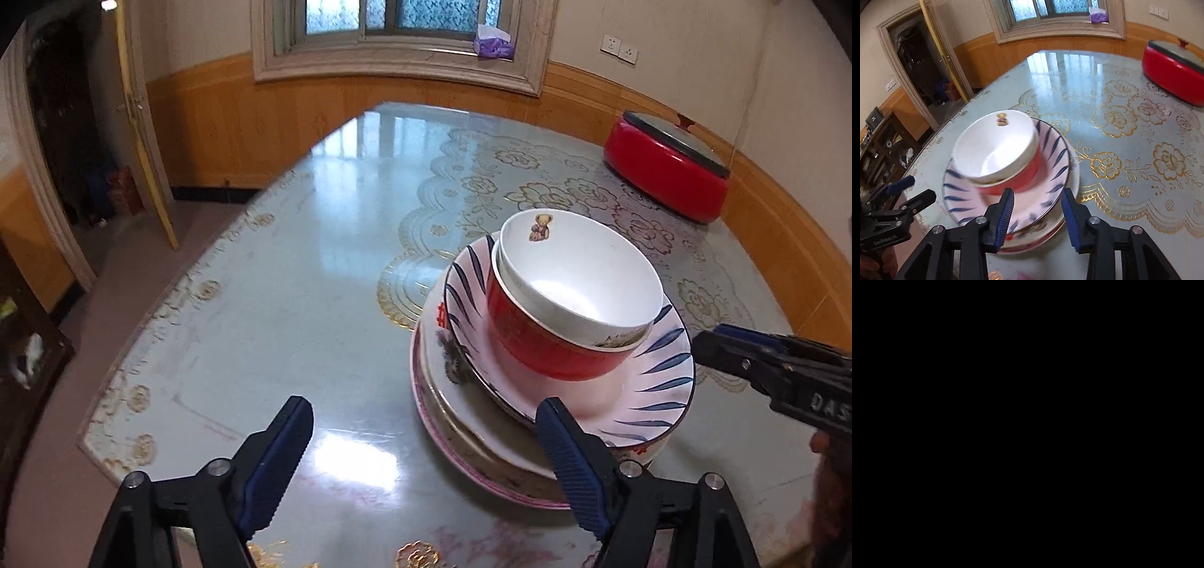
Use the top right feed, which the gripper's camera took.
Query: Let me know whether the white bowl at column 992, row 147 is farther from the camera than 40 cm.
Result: No
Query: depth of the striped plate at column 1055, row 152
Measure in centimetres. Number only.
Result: 19.1
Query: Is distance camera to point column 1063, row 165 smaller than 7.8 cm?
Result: No
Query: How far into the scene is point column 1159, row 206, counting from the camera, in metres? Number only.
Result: 0.144
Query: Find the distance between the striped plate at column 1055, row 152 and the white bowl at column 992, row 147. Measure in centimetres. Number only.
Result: 9.3
